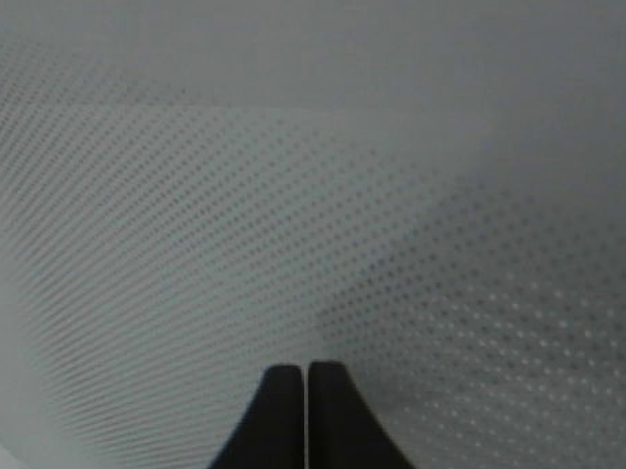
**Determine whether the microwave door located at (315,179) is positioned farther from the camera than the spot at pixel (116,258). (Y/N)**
N

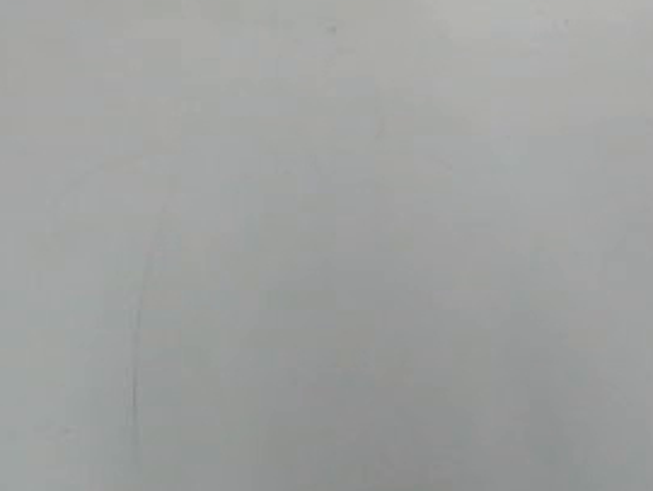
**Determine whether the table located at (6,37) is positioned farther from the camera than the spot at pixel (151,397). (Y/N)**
Y

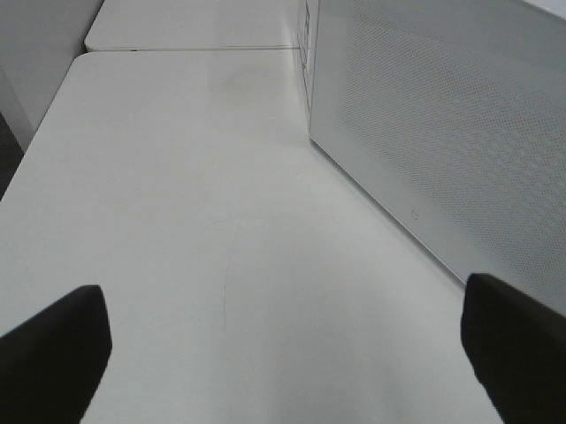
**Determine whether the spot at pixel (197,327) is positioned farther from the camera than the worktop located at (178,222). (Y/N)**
N

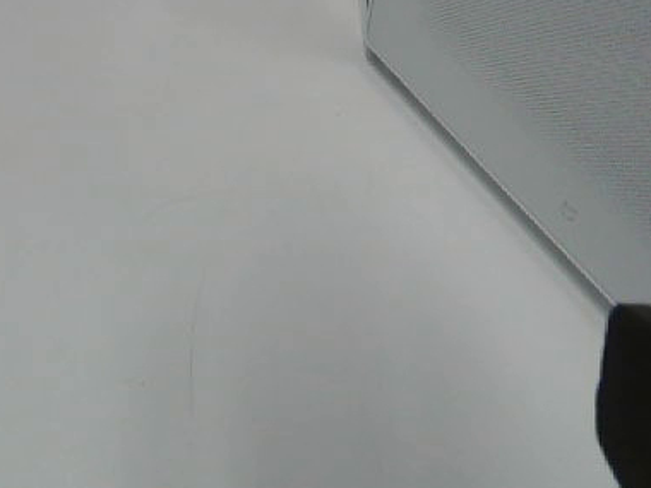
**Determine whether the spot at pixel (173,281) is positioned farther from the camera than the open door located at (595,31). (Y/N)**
Y

